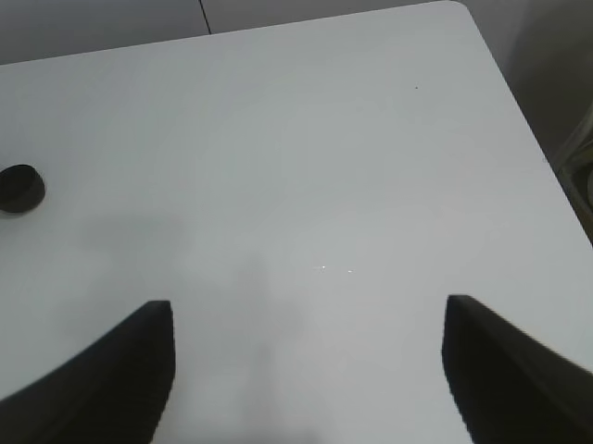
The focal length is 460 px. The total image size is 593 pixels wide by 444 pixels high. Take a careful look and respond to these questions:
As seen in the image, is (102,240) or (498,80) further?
(498,80)

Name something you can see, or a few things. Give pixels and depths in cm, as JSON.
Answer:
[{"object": "teacup", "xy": [18, 188], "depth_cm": 44.3}]

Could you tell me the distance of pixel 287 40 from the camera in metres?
0.573

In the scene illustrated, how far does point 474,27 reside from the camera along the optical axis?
56.3 centimetres

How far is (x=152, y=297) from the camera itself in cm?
38.4

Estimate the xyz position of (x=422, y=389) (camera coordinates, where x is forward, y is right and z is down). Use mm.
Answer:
(102, 27, 40)

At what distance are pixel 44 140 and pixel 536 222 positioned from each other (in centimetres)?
49.0

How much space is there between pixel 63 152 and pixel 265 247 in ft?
0.813

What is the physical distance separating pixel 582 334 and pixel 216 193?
1.050 ft

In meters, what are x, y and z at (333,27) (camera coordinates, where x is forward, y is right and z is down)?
(0.581, 0.045, -0.224)

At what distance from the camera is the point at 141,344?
92 mm

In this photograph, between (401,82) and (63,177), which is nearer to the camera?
(63,177)

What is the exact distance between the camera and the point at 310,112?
0.496 m

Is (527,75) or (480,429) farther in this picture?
(527,75)

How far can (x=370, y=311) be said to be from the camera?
36.4 centimetres

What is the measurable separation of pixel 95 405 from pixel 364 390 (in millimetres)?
285

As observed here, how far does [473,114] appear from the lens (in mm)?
479

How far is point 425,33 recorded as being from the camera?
56.1cm
